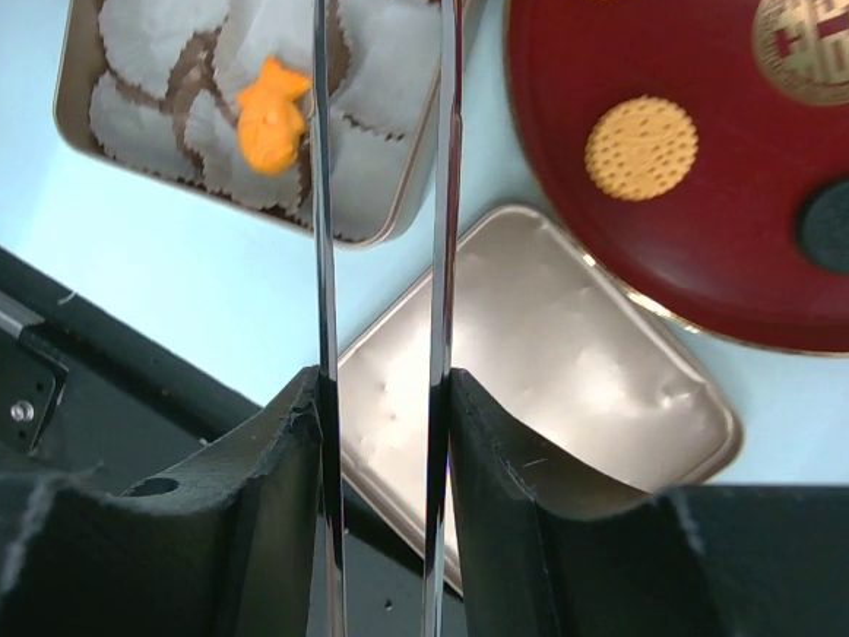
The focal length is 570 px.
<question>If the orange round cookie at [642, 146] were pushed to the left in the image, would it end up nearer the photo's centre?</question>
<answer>yes</answer>
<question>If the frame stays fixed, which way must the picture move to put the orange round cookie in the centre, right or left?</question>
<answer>left</answer>
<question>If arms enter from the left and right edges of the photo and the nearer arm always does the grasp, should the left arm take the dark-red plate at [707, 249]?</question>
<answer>no</answer>
